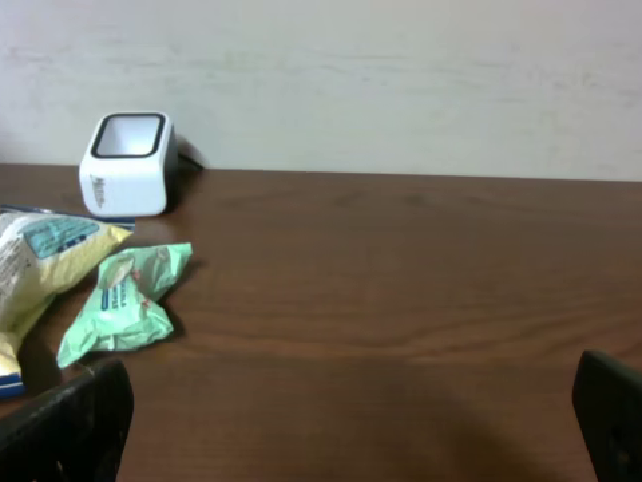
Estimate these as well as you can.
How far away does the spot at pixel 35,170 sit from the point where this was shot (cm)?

61.3cm

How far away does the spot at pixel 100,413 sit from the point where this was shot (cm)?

8.4cm

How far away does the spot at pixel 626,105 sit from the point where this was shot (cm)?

54.1cm

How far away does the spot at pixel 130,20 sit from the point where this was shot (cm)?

52.6cm

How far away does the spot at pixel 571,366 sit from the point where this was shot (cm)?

30.5cm

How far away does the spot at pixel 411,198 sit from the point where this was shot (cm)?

54.0cm

